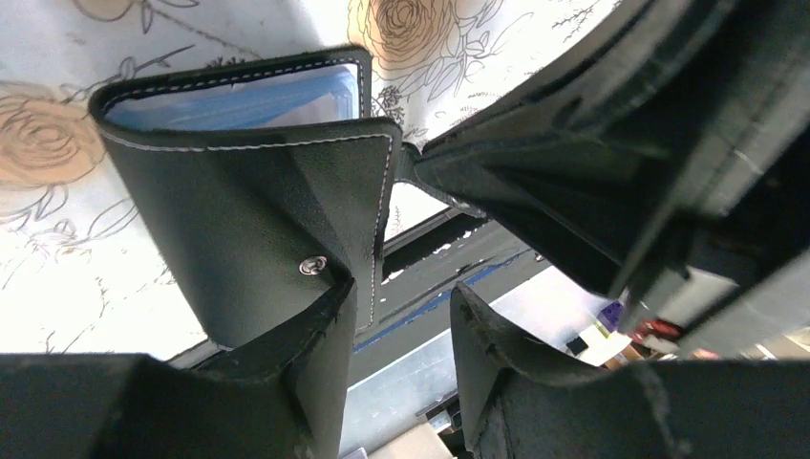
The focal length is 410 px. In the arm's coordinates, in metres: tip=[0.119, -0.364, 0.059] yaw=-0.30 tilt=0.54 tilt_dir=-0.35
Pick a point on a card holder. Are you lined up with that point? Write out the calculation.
Card holder: at (260, 198)
Spot straight below the gripper: (387, 265)
Error right in the picture ≈ -0.033 m
Error up in the picture ≈ 0.049 m
Picture right, in the arm's axes = (cos(yaw), sin(yaw)) = (cos(-0.30), sin(-0.30)) = (0.955, -0.296)
Picture up, in the arm's axes = (-sin(yaw), cos(yaw)) = (0.296, 0.955)
Move = error right × picture right + error up × picture up = -0.033 × (0.955, -0.296) + 0.049 × (0.296, 0.955) = (-0.017, 0.057) m
Target = tip + move = (0.119, -0.364) + (-0.017, 0.057) = (0.102, -0.307) m
Distance to move = √((-0.017)² + 0.057²) = 0.059 m
Lined up (within 0.02 m)? 0.059 ≥ 0.02, so no
